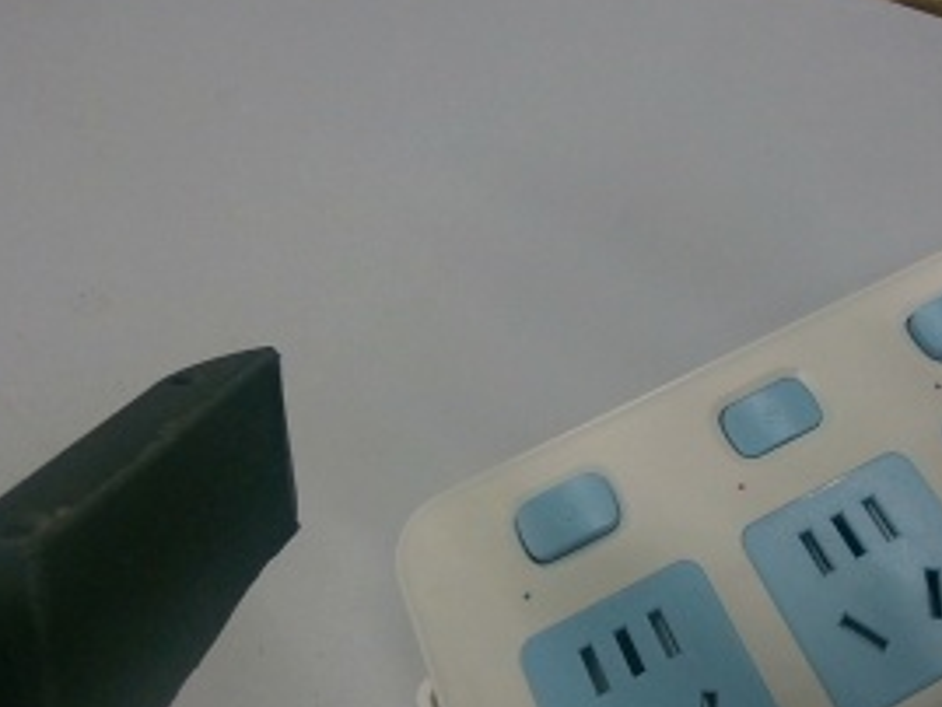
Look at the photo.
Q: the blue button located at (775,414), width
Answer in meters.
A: 0.011
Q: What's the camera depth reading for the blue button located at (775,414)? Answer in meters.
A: 0.143
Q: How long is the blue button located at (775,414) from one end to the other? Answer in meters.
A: 0.017
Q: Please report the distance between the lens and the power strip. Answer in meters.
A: 0.129
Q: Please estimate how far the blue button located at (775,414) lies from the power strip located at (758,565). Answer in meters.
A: 0.028
